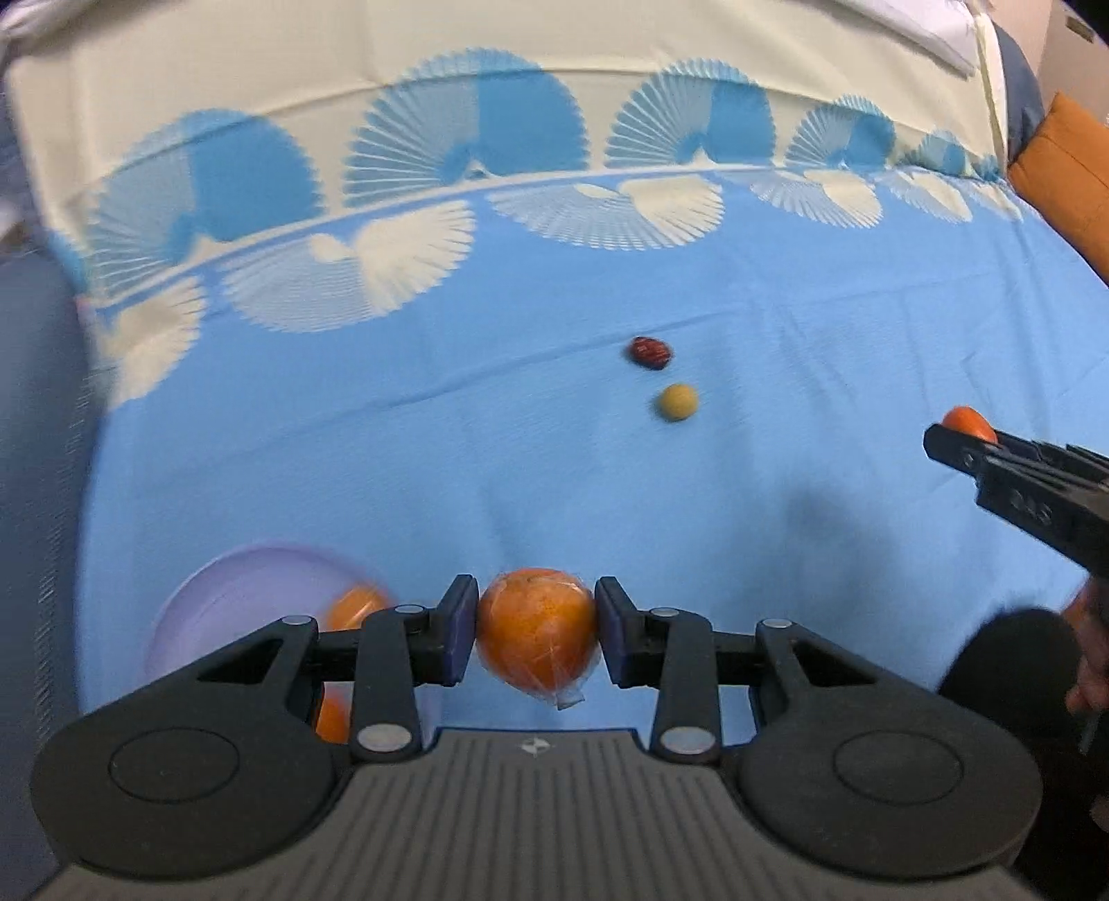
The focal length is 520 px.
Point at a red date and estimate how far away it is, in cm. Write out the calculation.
Position in the image: (651, 352)
Endpoints: (627, 345), (670, 360)
Apparent size = √((670 − 627)² + (360 − 345)²) = 46 px
True size ≈ 3.6 cm
Distance from the camera = focal length × true size / apparent size = 520 × 3.6 / 46 = 40.7 cm
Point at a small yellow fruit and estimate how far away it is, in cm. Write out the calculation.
Position in the image: (676, 403)
Endpoints: (657, 412), (697, 392)
Apparent size = √((697 − 657)² + (412 − 392)²) = 45 px
True size ≈ 3.3 cm
Distance from the camera = focal length × true size / apparent size = 520 × 3.3 / 45 = 38.1 cm
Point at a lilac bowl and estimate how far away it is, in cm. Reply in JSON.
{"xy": [229, 581], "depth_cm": 27.6}
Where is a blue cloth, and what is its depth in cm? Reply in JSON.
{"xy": [416, 472], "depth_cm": 34.3}
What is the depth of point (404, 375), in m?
0.39
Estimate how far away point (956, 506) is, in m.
0.31
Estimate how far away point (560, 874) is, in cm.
3.9
